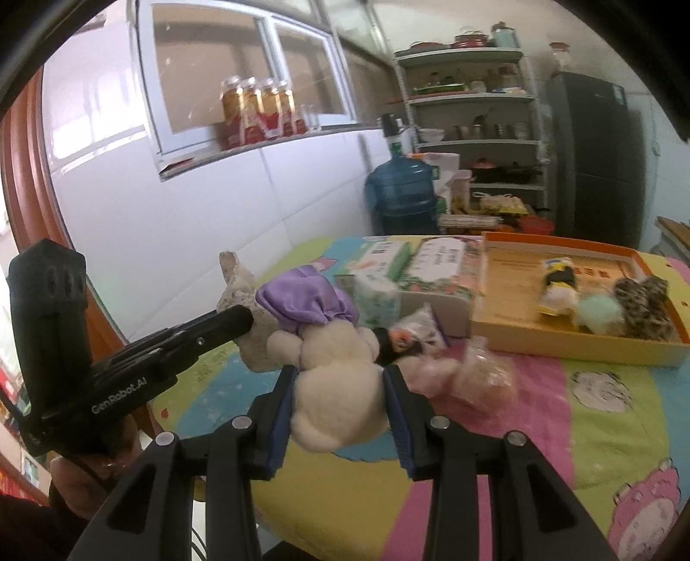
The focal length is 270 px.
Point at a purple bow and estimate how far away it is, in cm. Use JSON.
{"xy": [302, 298], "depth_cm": 13.2}
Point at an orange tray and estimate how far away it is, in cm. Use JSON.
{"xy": [509, 336], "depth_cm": 20.9}
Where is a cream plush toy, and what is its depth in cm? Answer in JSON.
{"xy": [340, 389], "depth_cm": 10.3}
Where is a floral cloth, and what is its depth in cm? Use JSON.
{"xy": [241, 298], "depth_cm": 17.3}
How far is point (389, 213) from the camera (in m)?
1.055
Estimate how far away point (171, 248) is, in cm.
37.4
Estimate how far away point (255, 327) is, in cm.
17.0
